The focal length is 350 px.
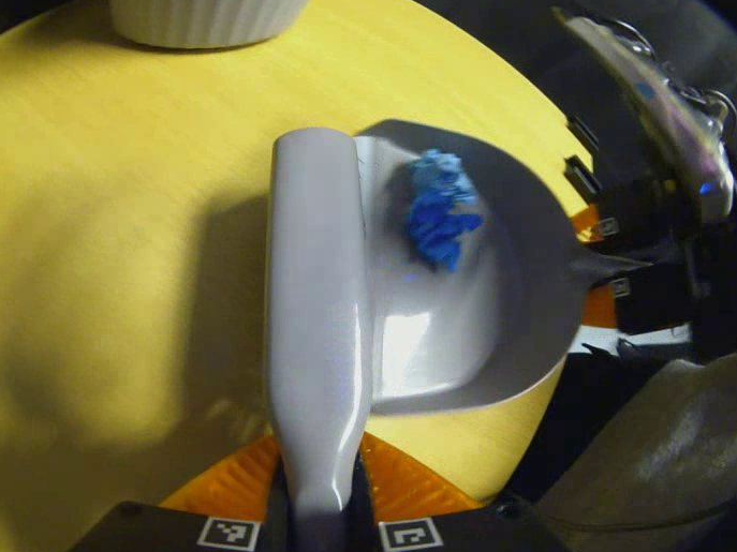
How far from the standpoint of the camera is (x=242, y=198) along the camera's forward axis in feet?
0.599

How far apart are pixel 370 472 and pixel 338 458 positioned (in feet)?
0.068

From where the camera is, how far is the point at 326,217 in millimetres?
105

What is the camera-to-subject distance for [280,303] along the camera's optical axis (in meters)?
0.097

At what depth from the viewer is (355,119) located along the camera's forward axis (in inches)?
9.32

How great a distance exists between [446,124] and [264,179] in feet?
0.630

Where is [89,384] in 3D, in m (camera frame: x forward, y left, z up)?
(0.122, 0.140, -0.064)

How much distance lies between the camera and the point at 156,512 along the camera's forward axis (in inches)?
2.13

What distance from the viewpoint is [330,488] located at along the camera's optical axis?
0.276 ft

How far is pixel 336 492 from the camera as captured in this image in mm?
84

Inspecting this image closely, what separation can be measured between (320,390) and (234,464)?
1.88 inches

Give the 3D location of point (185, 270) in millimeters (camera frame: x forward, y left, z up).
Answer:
(160, 96, 3)

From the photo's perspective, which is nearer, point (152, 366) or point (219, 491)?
point (219, 491)

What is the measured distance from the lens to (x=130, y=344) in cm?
13.8

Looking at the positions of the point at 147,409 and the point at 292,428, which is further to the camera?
the point at 147,409

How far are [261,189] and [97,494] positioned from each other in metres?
0.232

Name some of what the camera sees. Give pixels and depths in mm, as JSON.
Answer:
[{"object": "small broom", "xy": [315, 296], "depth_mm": 98}]
